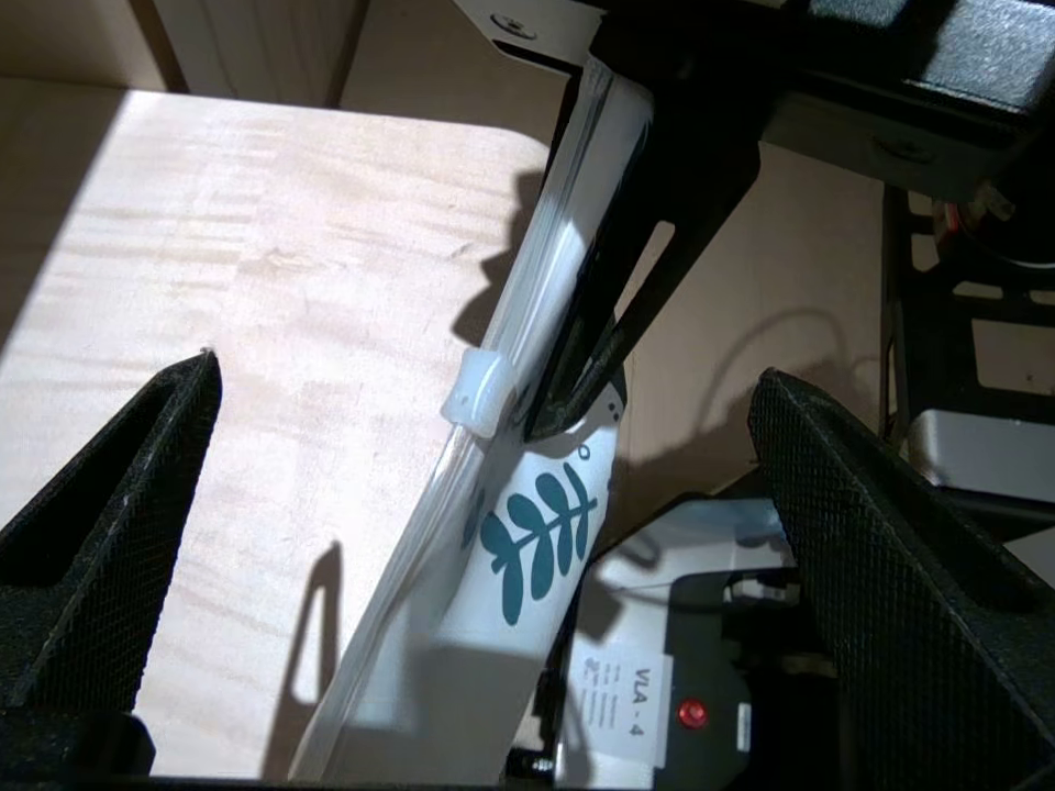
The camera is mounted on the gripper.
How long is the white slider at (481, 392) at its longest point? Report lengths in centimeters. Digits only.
1.3
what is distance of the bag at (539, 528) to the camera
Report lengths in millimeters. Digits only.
152
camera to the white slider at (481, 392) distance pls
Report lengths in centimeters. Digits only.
10.6
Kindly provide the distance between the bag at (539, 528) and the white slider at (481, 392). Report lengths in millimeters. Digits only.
56
